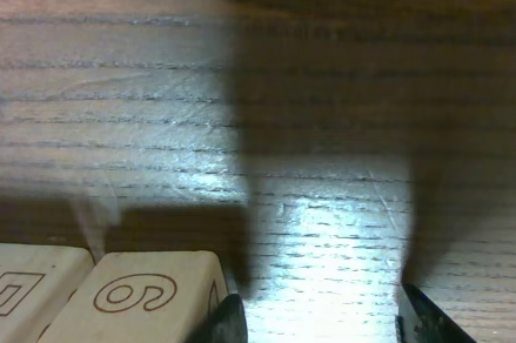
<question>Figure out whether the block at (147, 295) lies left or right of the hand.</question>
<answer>left</answer>
